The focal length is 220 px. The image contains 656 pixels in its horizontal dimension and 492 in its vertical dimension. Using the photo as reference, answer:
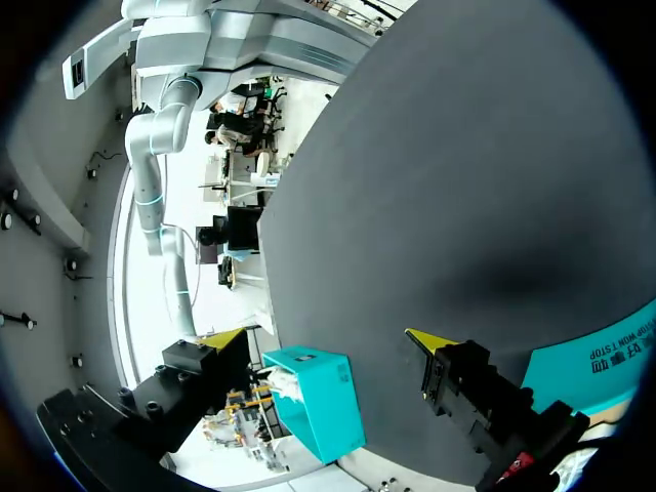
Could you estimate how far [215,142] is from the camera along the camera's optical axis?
3.00 meters

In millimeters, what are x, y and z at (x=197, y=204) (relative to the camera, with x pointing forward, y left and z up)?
(3066, 2118, 769)

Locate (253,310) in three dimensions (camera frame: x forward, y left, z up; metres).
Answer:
(3.000, 1.066, -0.871)

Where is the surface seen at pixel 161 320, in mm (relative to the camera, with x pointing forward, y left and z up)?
(2305, 2331, -981)

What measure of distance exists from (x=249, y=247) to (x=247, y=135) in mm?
1973

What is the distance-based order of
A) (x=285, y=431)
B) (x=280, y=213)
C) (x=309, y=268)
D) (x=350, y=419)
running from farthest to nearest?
(x=285, y=431), (x=280, y=213), (x=309, y=268), (x=350, y=419)

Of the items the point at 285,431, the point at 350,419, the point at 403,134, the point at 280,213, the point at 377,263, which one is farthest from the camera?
the point at 285,431

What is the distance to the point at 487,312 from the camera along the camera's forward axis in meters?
0.22

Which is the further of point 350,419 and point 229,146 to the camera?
point 229,146

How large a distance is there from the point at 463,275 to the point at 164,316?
336.3 cm

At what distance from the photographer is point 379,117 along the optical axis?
363 mm

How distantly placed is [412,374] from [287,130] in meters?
3.34

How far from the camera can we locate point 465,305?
0.25m

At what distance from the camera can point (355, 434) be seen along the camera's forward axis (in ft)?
1.38

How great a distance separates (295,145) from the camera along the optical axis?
2588 mm

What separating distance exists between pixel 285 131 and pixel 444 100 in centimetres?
322.5

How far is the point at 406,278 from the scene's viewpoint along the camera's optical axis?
1.128 feet

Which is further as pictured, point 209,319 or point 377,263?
point 209,319

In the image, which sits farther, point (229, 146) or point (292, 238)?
point (229, 146)

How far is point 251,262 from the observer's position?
122.57 inches

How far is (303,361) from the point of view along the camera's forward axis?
519mm

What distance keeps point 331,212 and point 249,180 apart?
3168 mm

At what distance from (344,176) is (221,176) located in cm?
341.7
